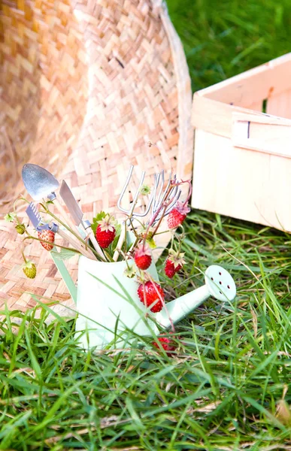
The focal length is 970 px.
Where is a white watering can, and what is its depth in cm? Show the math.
Location: (125, 305)
Edges: (77, 310), (235, 290)
Span in pixels = √((235 - 77)² + (310 - 290)²) = 159 px
Actual span ≈ 8.8 cm
Distance = focal length × actual span / span in pixels = 970 × 8.8 / 159 = 53.7 cm
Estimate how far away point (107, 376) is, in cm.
51.8
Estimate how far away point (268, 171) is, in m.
0.629
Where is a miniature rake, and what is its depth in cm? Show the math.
Location: (152, 203)
Edges: (113, 259), (174, 176)
Span in pixels = √((174 - 113)² + (259 - 176)²) = 103 px
Actual span ≈ 5.7 cm
Distance = focal length × actual span / span in pixels = 970 × 5.7 / 103 = 53.7 cm
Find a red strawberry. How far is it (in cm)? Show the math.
Location: (151, 295)
Edges: (143, 283), (160, 310)
Span in pixels = √((160 - 143)² + (310 - 283)²) = 32 px
Actual span ≈ 1.7 cm
Distance = focal length × actual span / span in pixels = 970 × 1.7 / 32 = 51.5 cm
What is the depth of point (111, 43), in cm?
70.4
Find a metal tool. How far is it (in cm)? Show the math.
Location: (131, 207)
Edges: (116, 261), (143, 171)
Span in pixels = √((143 - 116)² + (261 - 171)²) = 94 px
Actual span ≈ 5.1 cm
Distance = focal length × actual span / span in pixels = 970 × 5.1 / 94 = 52.6 cm
